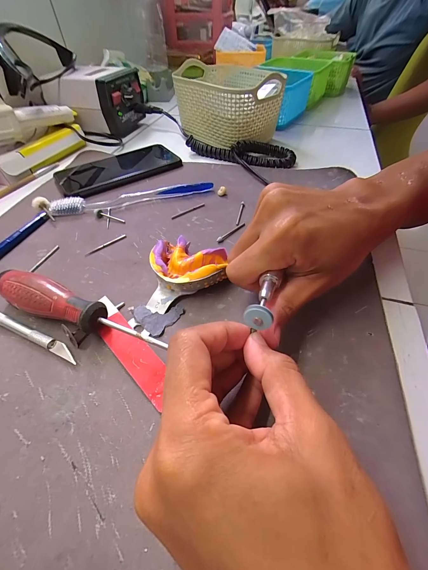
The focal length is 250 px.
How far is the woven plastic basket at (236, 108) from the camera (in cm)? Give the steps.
Opposite edges: (173, 84), (286, 84)
Physical size ≈ 18.1 cm
Size in the image = 286 - 173 = 113 px
Distance = focal length * physical size / size in the image = 250 * 18.1 / 113 = 40.0 cm
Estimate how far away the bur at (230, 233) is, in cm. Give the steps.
Opposite edges: (216, 242), (245, 224)
Physical size ≈ 3.5 cm
Size in the image = sqrt((245 - 216)^2 + (242 - 224)^2) = 34 px
Distance = focal length * physical size / size in the image = 250 * 3.5 / 34 = 25.7 cm
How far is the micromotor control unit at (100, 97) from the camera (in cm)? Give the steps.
Opposite edges: (44, 96), (143, 97)
Physical size ≈ 17.5 cm
Size in the image = sqrt((143 - 44)^2 + (97 - 96)^2) = 99 px
Distance = focal length * physical size / size in the image = 250 * 17.5 / 99 = 44.2 cm
